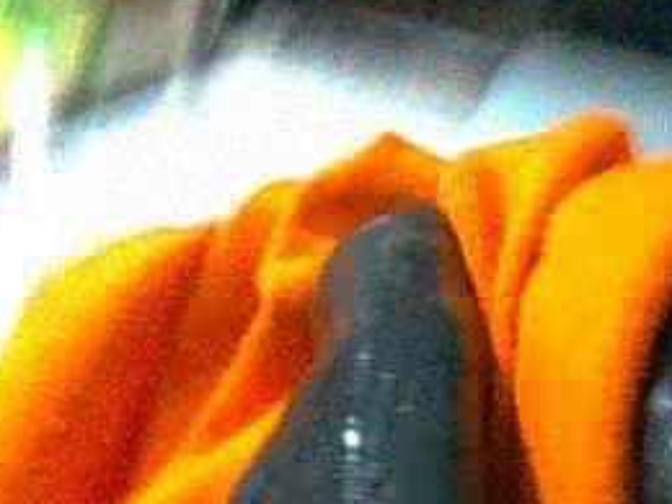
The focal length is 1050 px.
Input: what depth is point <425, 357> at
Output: approximately 0.064 meters
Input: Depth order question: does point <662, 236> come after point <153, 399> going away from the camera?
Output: no
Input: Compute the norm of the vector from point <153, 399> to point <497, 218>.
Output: approximately 0.041 meters
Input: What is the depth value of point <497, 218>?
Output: approximately 0.087 meters
